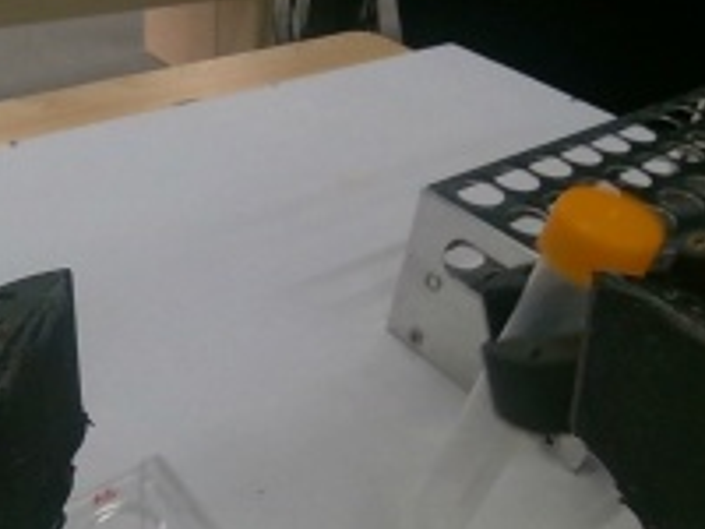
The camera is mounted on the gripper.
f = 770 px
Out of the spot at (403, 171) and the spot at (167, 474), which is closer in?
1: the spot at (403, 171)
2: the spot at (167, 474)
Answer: 2
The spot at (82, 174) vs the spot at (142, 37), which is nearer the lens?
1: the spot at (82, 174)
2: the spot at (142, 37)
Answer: 1
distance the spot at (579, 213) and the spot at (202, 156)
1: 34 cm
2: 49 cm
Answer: 1
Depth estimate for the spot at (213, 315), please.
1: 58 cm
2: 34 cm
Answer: 2
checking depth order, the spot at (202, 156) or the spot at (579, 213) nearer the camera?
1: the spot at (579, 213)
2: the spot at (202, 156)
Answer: 1
